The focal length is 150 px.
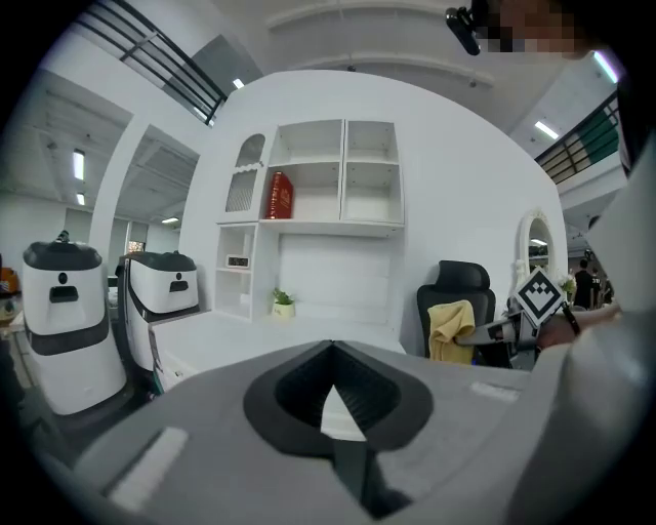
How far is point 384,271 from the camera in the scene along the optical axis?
0.88 meters

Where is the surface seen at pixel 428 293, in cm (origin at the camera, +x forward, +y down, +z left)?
(72.0, 15.0, -52.5)

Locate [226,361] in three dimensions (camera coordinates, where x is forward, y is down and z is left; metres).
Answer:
(0.394, 0.308, 0.326)

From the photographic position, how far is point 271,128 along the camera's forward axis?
0.73 meters

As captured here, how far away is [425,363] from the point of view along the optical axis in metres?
0.06

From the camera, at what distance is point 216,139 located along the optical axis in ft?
4.12

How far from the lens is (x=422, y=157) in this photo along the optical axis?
805 mm

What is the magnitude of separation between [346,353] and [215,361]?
534mm

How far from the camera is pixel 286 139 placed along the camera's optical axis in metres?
0.83

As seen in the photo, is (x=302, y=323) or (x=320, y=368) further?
(x=302, y=323)

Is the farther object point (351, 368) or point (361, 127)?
point (361, 127)

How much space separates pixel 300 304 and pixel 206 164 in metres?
1.82

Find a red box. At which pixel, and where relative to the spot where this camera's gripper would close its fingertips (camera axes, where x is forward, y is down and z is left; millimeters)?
[279,196], offset (641, -414, 264)

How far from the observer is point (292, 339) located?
596 mm

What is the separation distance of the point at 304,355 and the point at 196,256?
1681 mm

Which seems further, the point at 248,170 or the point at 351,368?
the point at 248,170

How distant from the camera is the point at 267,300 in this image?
0.84 m

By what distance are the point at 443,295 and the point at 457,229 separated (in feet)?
1.40
